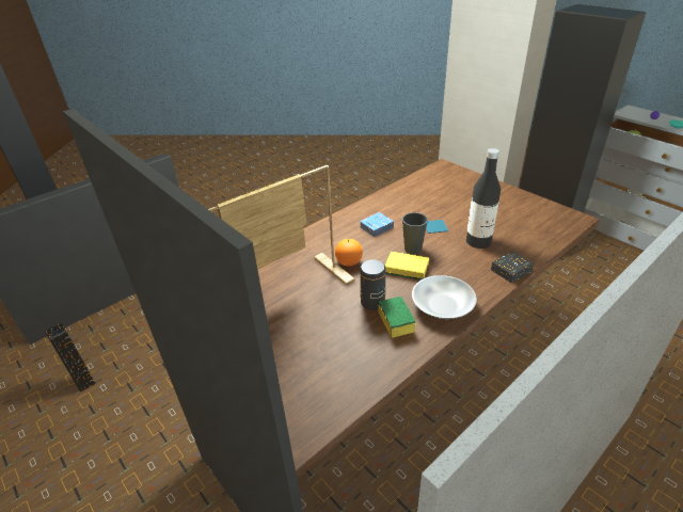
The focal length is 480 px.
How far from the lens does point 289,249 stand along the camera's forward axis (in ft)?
4.142

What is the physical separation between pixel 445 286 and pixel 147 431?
4.293ft

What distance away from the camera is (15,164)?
2.266 metres

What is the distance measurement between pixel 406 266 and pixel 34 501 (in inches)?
59.46

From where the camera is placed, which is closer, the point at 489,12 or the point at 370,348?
the point at 370,348

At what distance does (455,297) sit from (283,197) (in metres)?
0.523

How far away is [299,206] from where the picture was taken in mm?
1189

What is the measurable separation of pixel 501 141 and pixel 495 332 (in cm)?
113.6

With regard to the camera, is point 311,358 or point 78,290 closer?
point 311,358

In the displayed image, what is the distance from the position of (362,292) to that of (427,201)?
1.925ft

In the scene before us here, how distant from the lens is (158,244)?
33.47 inches

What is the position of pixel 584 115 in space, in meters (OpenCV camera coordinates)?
(1.080, -0.625, 2.133)

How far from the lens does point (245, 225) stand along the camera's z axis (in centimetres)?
111.9

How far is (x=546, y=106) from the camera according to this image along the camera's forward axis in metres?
2.242

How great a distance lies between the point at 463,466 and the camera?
0.472 metres

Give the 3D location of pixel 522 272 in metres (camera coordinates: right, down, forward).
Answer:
(0.500, 0.046, 1.324)

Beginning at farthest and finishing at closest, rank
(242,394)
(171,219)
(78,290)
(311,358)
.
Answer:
(78,290) → (311,358) → (242,394) → (171,219)

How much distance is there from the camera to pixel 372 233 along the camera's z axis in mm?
1515

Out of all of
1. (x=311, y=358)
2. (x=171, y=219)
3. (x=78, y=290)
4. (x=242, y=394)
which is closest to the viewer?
(x=171, y=219)

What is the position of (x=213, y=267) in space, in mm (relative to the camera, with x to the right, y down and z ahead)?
(-177, 16, 666)

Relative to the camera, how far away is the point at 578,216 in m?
1.569

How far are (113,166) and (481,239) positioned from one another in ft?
3.320
